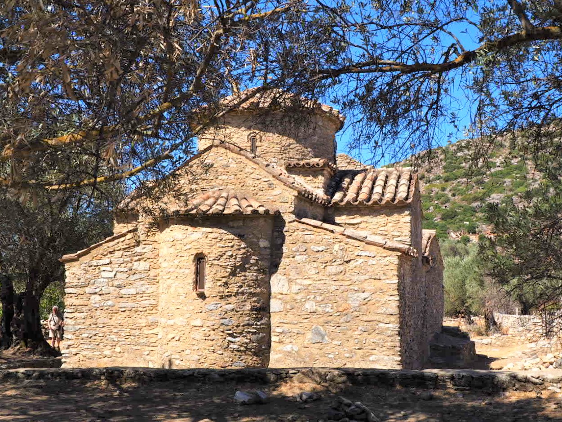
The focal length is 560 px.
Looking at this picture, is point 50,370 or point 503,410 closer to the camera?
point 503,410

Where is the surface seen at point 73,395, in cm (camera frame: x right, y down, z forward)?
(-221, 197, 601)

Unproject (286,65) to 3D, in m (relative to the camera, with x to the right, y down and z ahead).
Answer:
(0.06, -1.41, 5.46)

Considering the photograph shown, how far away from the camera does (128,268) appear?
1116 centimetres

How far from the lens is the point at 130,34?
13.4 ft

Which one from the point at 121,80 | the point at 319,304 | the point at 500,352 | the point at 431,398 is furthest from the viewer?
the point at 500,352

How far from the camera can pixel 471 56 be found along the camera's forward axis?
511 cm

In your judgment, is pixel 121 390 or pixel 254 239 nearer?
pixel 121 390

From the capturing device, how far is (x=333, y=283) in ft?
33.0

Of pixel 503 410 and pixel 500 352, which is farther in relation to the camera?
pixel 500 352

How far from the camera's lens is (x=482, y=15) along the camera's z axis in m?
5.34

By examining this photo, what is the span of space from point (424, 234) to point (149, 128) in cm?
1214

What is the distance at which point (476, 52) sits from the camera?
4.91 metres

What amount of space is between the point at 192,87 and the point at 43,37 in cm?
137

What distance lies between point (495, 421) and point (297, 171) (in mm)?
8510

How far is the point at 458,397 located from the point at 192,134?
144 inches

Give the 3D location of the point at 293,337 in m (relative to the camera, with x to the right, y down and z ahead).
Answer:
(0.23, 2.28, 10.13)

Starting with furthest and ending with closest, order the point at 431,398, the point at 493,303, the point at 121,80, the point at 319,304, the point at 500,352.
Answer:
the point at 493,303, the point at 500,352, the point at 319,304, the point at 431,398, the point at 121,80

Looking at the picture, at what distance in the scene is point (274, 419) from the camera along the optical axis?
5000 mm

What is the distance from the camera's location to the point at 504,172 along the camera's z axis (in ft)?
36.6

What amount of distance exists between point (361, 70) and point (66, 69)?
308 cm

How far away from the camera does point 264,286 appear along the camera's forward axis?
407 inches

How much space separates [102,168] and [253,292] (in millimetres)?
4429
